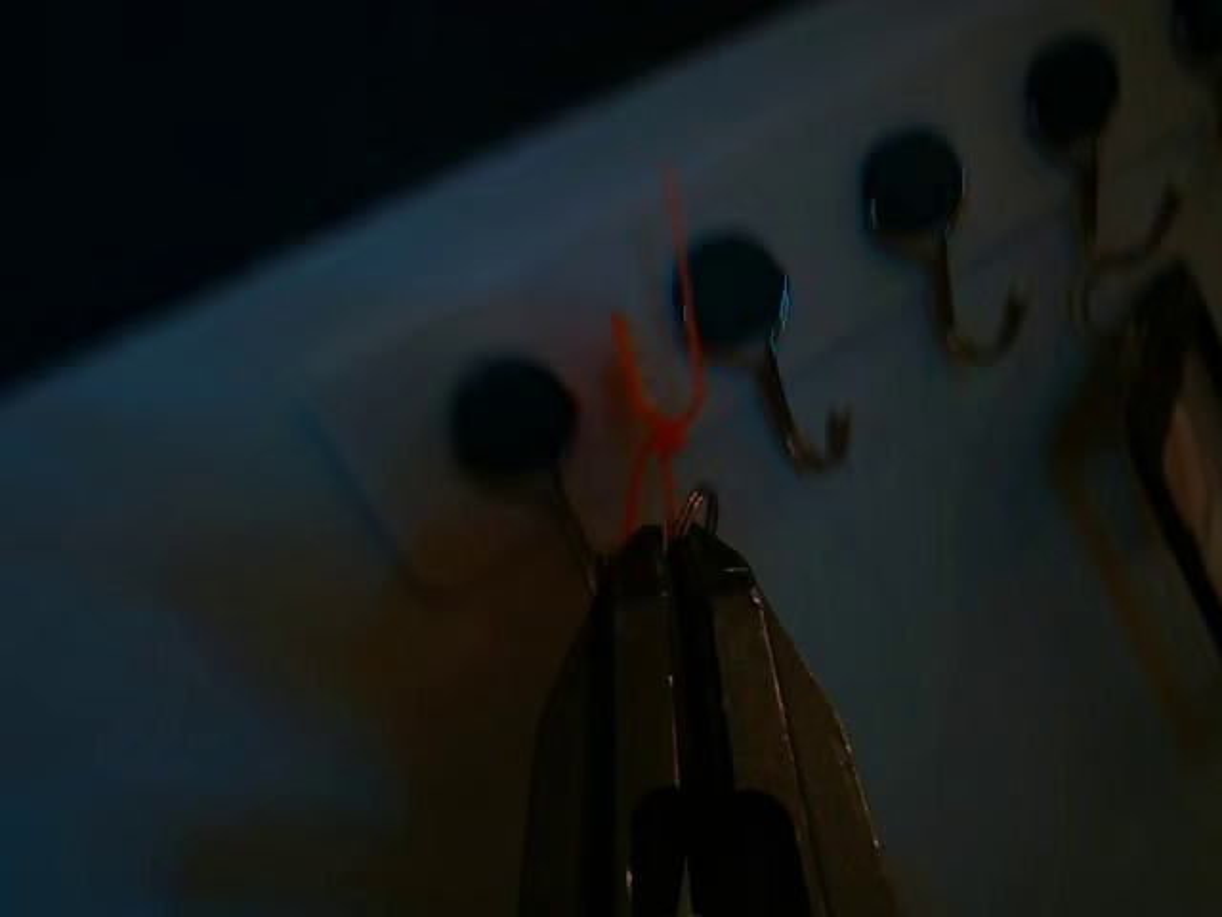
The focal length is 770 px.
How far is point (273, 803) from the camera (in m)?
0.11
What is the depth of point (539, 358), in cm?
11.3
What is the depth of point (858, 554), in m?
0.14
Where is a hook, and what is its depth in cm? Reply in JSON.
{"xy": [739, 285], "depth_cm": 11.9}
